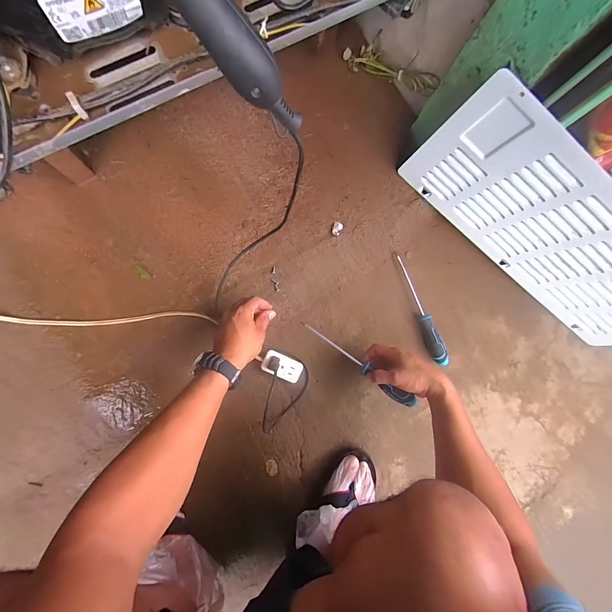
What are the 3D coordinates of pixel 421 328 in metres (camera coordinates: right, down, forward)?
(0.248, 0.049, 0.656)

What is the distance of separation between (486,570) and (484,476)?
202 millimetres

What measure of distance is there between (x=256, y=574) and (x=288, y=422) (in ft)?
1.034

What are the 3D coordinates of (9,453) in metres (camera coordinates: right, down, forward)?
(-0.537, 0.267, 0.551)

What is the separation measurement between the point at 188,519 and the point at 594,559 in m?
0.899

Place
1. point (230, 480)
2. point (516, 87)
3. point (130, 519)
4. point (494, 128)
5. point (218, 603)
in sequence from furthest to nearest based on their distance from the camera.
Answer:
point (230, 480) → point (218, 603) → point (494, 128) → point (516, 87) → point (130, 519)

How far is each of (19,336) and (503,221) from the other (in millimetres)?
918

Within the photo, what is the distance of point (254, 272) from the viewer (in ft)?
1.985

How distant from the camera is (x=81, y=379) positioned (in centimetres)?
56.8

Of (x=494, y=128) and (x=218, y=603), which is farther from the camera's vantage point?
(x=218, y=603)

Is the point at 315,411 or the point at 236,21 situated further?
the point at 315,411

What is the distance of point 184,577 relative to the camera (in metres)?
0.498

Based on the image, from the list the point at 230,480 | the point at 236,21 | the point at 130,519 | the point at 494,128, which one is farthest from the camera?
the point at 230,480

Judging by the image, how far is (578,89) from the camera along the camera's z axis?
38.4 cm

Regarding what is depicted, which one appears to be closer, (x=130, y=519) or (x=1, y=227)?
(x=130, y=519)

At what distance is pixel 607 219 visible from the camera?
0.452 m

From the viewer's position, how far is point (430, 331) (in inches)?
25.22

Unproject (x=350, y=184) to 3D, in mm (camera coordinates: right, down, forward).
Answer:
(91, -250, 629)

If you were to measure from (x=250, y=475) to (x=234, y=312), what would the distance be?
0.435 m

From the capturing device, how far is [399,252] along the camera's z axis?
0.666 metres

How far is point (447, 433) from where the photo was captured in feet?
1.562

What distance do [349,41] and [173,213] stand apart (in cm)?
50.5

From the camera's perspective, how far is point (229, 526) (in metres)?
0.658
